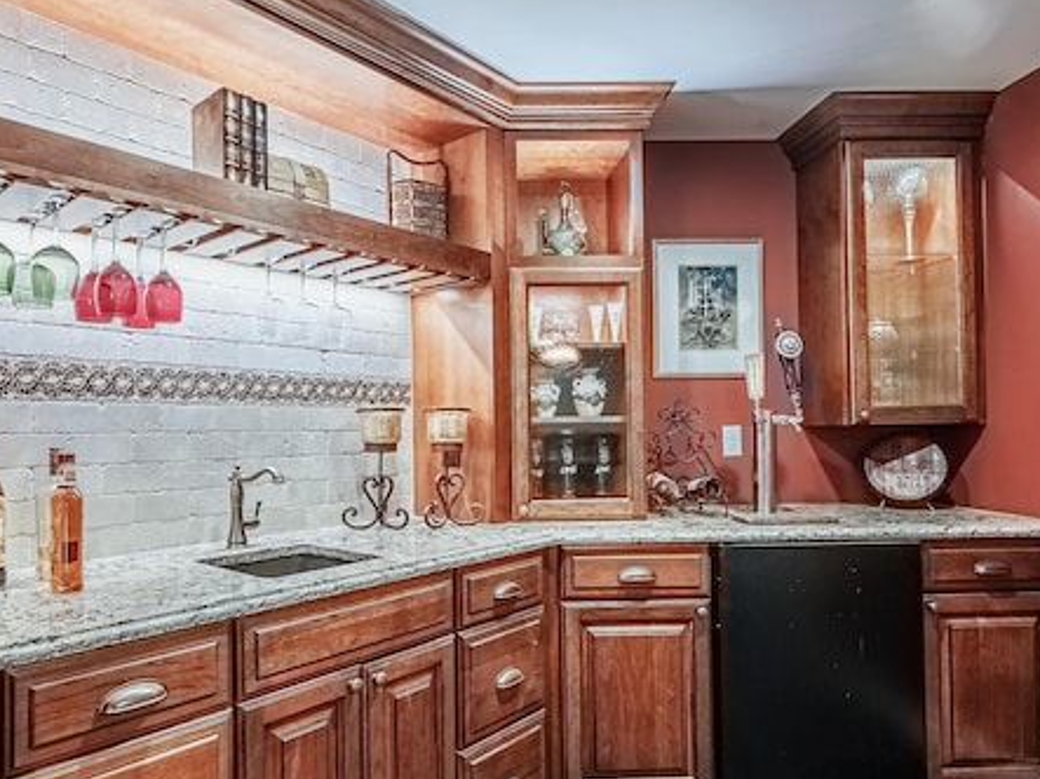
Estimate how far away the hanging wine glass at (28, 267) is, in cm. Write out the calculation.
Edges: (41, 213), (32, 308)
True size ≈ 19.7 cm
Size in pixels = sqrt((41 - 32)^2 + (308 - 213)^2) = 95 px
Focal length ≈ 790 px
Depth = focal length * true size / size in pixels = 790 * 19.7 / 95 = 163.8 cm
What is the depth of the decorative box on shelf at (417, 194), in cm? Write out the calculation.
Edges: (389, 150), (445, 238)
True size ≈ 35.2 cm
Size in pixels = sqrt((445 - 389)^2 + (238 - 150)^2) = 104 px
Depth = focal length * true size / size in pixels = 790 * 35.2 / 104 = 267.4 cm
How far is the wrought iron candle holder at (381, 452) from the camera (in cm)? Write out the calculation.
Edges: (375, 404), (374, 528)
True size ≈ 40.4 cm
Size in pixels = sqrt((375 - 374)^2 + (528 - 404)^2) = 124 px
Depth = focal length * true size / size in pixels = 790 * 40.4 / 124 = 257.4 cm
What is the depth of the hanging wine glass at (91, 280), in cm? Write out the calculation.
Edges: (91, 227), (103, 323)
True size ≈ 21.0 cm
Size in pixels = sqrt((103 - 91)^2 + (323 - 227)^2) = 97 px
Depth = focal length * true size / size in pixels = 790 * 21.0 / 97 = 171.0 cm
